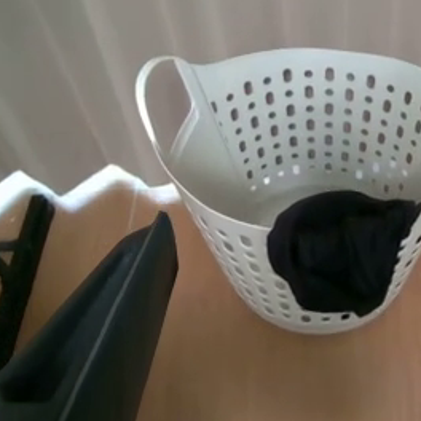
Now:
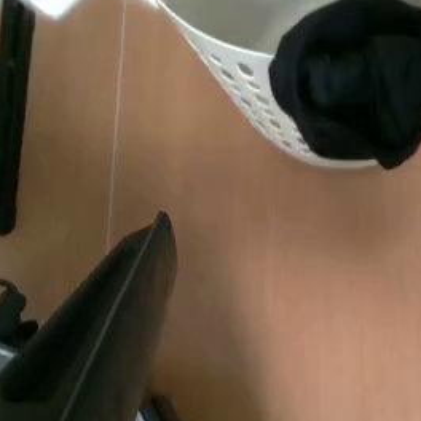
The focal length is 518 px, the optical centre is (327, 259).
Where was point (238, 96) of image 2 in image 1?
[233, 266]
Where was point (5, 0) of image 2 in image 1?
[33, 197]
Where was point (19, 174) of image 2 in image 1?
[18, 340]
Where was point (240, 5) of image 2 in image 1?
[234, 204]
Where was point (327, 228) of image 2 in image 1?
[304, 388]
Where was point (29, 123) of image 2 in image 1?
[35, 295]
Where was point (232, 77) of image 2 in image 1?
[232, 249]
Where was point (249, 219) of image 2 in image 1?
[232, 380]
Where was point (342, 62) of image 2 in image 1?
[323, 235]
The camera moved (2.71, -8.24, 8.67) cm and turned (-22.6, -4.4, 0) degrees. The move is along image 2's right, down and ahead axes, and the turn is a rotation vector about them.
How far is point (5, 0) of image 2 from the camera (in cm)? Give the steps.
Same point in image 1: (33, 197)
Lens distortion: too large to triangulate
Depth: about 85.5 cm
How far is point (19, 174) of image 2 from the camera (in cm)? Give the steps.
Same point in image 1: (18, 340)
Lens distortion: too large to triangulate
Depth: about 81.3 cm
